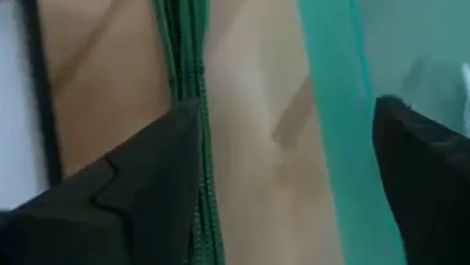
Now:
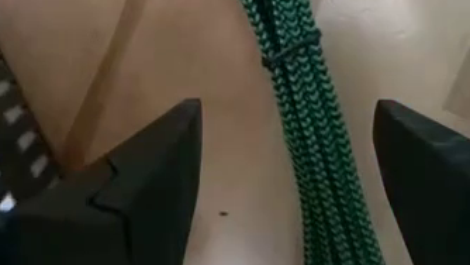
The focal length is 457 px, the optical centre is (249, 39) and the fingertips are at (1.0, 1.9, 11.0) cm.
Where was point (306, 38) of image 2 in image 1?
[197, 71]
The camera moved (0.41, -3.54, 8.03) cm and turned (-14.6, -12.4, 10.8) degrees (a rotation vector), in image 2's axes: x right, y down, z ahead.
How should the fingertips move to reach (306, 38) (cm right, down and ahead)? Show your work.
In image 1: (197, 71)
Lens distortion: small
Corrected for the turn = (197, 71) rotated by (14.6, 12.4, -10.8) degrees = (292, -46)
Parallax in y = -46 - 38 = -84 px
Pixels from centre = -46 - 39 = -85 px
Depth = (focal length * move down - pixels from centre * move ahead) / parallax = (457 * (-3.54) - (-85) * 8.03) / (-84) = (-1617.78 - (-682.55)) / (-84) = -935.23 / (-84) = 11.1 cm
Right of the camera = (x - centre x) * depth / focal length = (306 - 249) * 11.1 / 457 = 1.4 cm
Down from the camera = (y - centre y) * depth / focal length = (38 - 39) * 11.1 / 457 = 0.0 cm
Offset = (right, down, depth) - fingertips = (1.4, 0.0, 11.1) - (1.0, 1.9, 11.0) = (0.4, -1.9, 0.1) cm
Between the fingers? maybe
